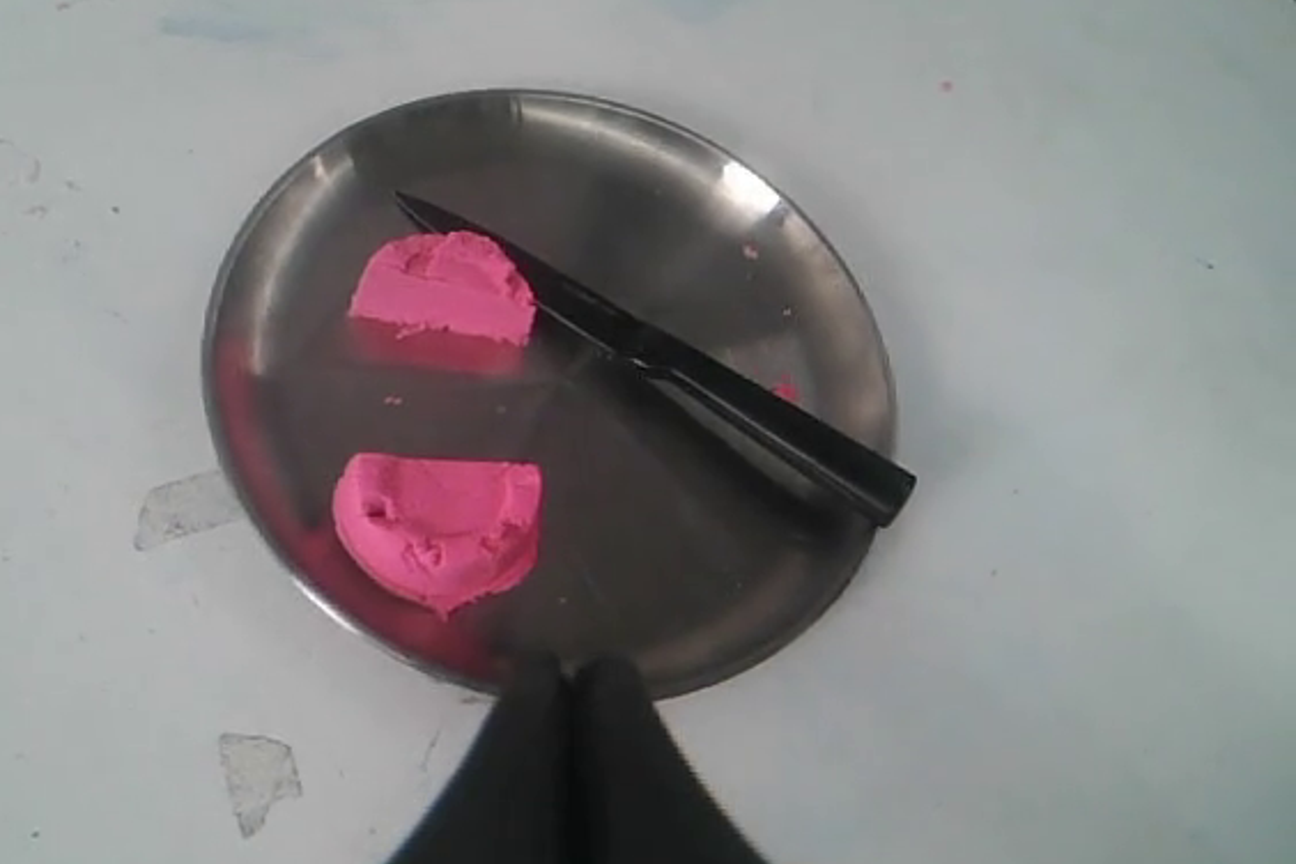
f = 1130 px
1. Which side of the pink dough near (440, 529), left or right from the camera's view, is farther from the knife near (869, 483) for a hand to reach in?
left
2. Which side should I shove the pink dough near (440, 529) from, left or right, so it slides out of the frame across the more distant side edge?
left
